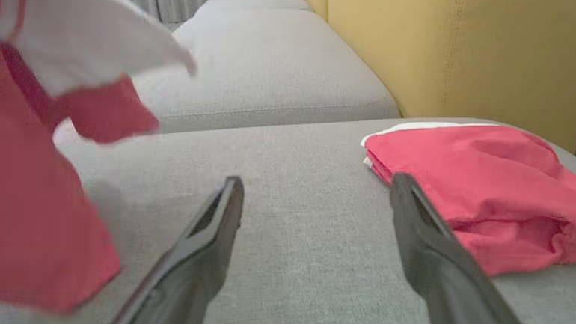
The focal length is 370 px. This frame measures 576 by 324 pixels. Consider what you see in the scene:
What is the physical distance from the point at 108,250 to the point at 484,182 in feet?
0.857

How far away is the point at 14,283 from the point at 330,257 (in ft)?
0.586

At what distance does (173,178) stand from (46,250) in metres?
0.151

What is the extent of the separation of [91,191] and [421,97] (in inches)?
20.81

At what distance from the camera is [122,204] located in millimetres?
314

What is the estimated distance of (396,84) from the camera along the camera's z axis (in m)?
0.723

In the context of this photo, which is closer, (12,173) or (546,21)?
(12,173)

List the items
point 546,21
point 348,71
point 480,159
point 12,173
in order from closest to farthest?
1. point 12,173
2. point 480,159
3. point 546,21
4. point 348,71

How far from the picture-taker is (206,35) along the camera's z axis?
1.015 meters

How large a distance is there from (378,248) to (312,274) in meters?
0.053

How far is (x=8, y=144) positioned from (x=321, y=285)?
186mm

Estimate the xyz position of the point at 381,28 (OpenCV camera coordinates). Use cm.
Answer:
(21.0, -29.9, 80.7)

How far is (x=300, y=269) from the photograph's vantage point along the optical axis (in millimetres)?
248

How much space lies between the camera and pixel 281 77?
2.271 feet

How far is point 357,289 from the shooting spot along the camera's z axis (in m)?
0.232

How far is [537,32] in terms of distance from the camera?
52.8 cm

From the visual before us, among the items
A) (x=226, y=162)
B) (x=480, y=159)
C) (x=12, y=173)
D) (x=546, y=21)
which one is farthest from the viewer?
(x=546, y=21)

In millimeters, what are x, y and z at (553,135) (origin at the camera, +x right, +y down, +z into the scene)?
(471, -46, 620)

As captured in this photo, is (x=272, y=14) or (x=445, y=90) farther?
(x=272, y=14)

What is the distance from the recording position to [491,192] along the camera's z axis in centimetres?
25.0

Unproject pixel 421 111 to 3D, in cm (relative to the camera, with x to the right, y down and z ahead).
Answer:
(23.9, -9.0, 64.5)

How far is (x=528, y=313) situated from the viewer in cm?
21.3

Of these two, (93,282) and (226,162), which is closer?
(93,282)
